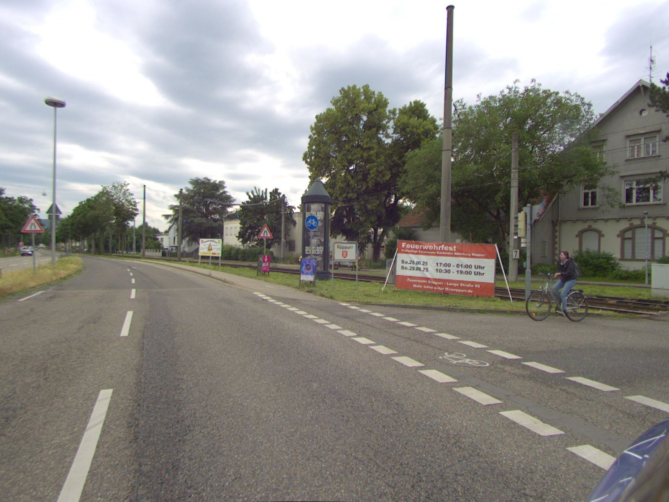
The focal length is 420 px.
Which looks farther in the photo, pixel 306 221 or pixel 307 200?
pixel 307 200

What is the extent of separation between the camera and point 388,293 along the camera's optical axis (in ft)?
47.3

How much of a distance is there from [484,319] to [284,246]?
49.5 m

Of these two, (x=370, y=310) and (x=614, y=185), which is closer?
(x=370, y=310)

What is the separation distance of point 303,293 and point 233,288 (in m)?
2.86

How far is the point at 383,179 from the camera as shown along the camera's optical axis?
4896cm

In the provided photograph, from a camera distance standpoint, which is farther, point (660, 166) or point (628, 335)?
point (660, 166)

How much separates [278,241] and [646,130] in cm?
4641

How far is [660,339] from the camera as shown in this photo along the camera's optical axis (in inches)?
320

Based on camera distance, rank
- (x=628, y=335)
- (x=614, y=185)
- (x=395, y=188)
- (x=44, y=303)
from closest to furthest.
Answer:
(x=628, y=335)
(x=44, y=303)
(x=614, y=185)
(x=395, y=188)

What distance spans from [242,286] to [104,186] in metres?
72.7

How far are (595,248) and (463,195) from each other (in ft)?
37.7

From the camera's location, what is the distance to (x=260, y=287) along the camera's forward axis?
53.6ft

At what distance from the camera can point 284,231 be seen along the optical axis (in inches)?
2296

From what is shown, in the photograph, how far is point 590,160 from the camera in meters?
29.5

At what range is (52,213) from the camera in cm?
2366

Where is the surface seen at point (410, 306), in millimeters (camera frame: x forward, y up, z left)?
(11949, -1499, -2131)

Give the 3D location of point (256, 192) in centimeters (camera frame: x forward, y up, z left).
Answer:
(6641, 913, 1269)

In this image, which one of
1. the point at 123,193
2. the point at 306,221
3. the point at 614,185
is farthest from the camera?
the point at 123,193

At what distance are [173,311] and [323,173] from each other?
1715 inches

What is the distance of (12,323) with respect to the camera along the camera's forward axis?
7.74 m

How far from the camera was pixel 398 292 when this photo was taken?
582 inches

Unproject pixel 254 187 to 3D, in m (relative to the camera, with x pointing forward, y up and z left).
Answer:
(66.23, 9.95, 13.06)
